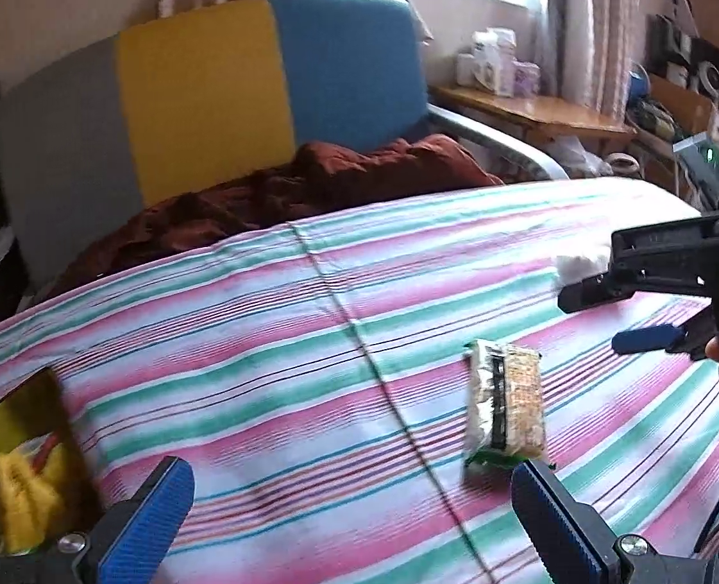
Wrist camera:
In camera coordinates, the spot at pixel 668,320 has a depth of 12.6 in.
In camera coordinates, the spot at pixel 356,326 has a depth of 12.3 in.
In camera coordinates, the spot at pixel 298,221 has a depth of 18.4 in.
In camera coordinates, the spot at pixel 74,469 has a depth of 7.0 in.
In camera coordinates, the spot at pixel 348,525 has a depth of 7.3 in.
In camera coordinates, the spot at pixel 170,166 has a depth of 31.7 in.
